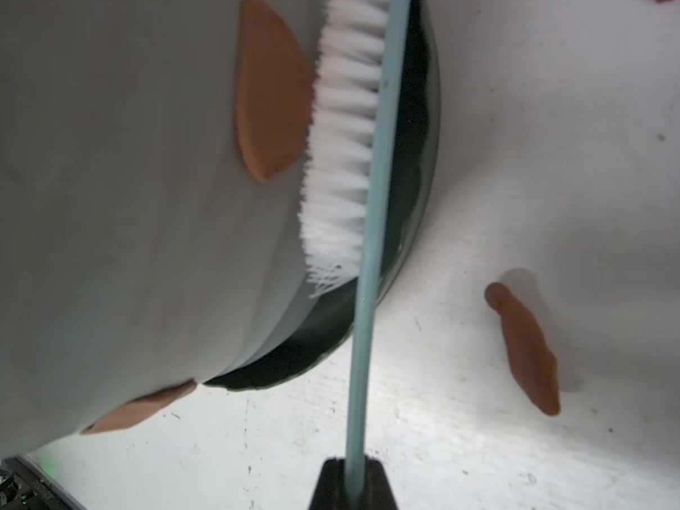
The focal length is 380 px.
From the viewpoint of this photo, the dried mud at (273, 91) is 82 mm away.
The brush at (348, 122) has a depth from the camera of 90 mm.
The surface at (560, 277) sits 122 mm from the camera.
